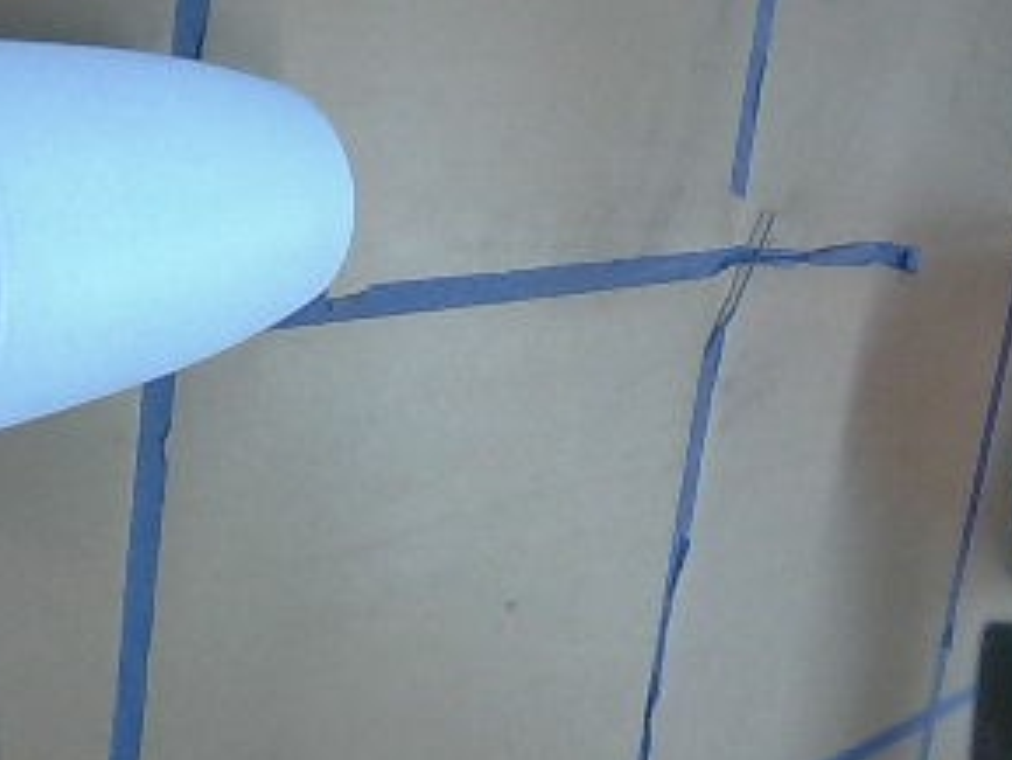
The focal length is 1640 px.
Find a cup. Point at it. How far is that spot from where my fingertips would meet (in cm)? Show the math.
Where the fingertips would meet: pixel (478, 661), depth ~ 15.9 cm
Cup: pixel (64, 243), depth ~ 29.2 cm
Forward = object depth - fingertip depth = 29.2 - 15.9 = 13.3 cm
Right of the fingertips ~ -6.4 cm
Down from the fingertips ~ -4.2 cm
Straight-line distance = sqrt(forward**2 + right**2 + down**2) = sqrt(13.3**2 + (-6.4)**2 + (-4.2)**2) = 15.3 cm
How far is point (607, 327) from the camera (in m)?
0.535
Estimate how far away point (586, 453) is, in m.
0.544
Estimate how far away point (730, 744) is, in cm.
65.7
